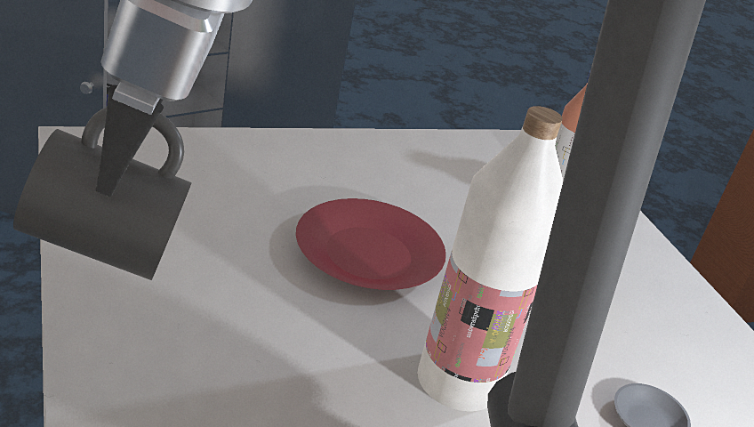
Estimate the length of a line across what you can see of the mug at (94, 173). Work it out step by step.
Actual size ~ 9.0 cm
Endpoints: (39, 153), (181, 206)
Size in pixels = sqrt((181 - 39)**2 + (206 - 153)**2) = 152 px
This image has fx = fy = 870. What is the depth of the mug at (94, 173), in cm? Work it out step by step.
Depth = focal length * actual size / size in pixels = 870 * 9.0 / 152 = 51.5 cm
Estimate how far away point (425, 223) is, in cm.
109.5
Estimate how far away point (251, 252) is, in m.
1.015
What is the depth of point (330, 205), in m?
1.093
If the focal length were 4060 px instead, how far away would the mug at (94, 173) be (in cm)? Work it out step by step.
Depth = focal length * actual size / size in pixels = 4060 * 9.0 / 152 = 240.4 cm
